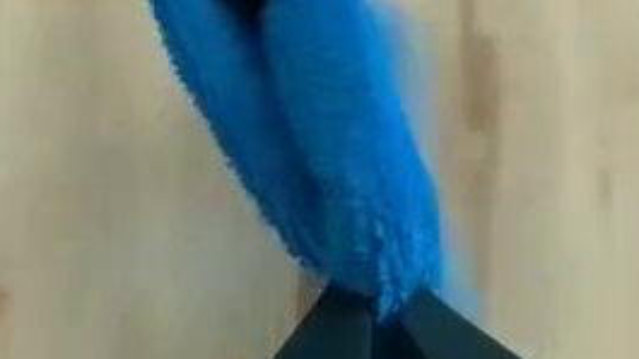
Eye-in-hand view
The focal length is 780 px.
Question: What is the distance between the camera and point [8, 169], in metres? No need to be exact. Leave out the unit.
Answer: 0.24

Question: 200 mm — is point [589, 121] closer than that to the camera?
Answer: no

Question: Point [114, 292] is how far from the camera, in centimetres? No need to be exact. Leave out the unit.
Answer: 24

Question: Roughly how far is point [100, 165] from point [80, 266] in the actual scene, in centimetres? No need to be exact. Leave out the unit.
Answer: 3

